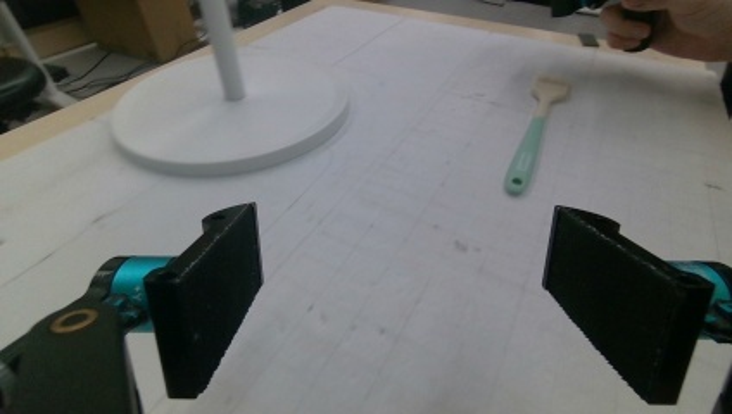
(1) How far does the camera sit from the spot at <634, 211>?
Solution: 250 millimetres
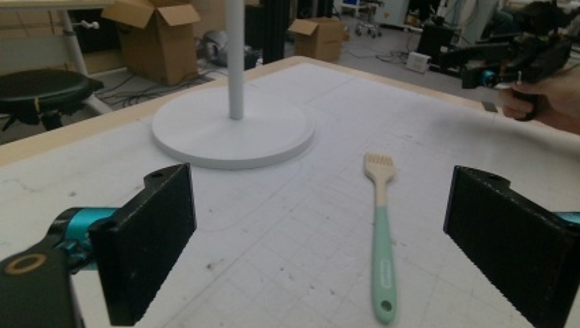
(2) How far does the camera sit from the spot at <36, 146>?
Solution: 325 millimetres
